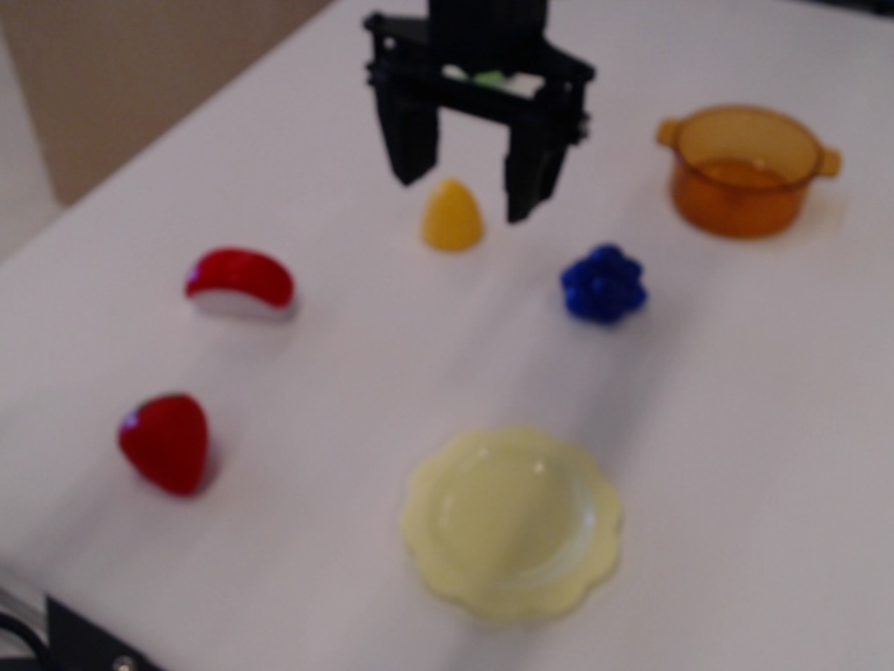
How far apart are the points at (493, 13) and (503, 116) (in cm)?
4.1
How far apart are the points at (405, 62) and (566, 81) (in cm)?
7.6
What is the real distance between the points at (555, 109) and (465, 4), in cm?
5.0
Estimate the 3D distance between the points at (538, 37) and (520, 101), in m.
0.027
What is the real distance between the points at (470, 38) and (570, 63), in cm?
3.8
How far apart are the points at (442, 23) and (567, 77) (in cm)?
5.3
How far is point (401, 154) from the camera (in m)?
0.366
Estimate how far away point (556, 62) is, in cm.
31.6
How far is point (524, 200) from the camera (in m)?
0.341
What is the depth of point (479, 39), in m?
0.313
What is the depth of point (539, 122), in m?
0.315
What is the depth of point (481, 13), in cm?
30.6
